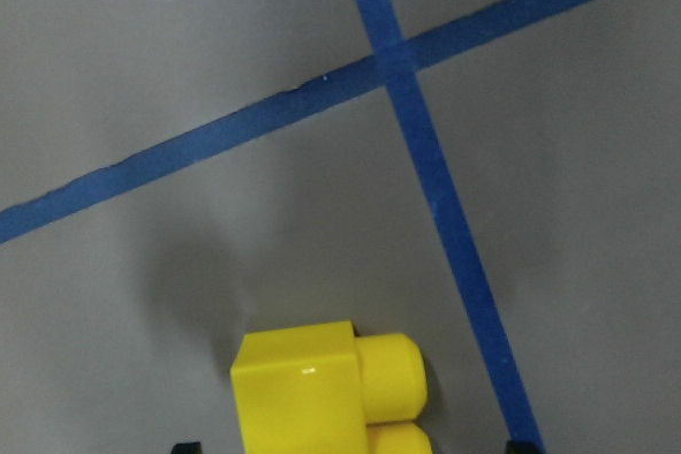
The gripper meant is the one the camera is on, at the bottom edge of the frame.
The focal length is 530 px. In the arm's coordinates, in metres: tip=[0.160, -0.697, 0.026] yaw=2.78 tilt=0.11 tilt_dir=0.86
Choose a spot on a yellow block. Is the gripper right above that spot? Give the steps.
Yellow block: pixel (312, 445)
Where the gripper would land: (356, 452)
Error right in the picture ~ -0.013 m
Error up in the picture ~ 0.005 m
Picture right, in the arm's axes = (cos(yaw), sin(yaw)) = (cos(2.78), sin(2.78)) = (-0.935, 0.354)
Picture up, in the arm's axes = (-sin(yaw), cos(yaw)) = (-0.354, -0.935)
Move = error right * picture right + error up * picture up = -0.013 * (-0.935, 0.354) + 0.005 * (-0.354, -0.935) = (0.010, -0.009) m
New position = tip + move = (0.160, -0.697) + (0.010, -0.009) = (0.170, -0.706) m
Length of the move = sqrt(0.010**2 + (-0.009)**2) = 0.013 m
Lined up (within 0.02 m)? 0.013 < 0.02, so yes
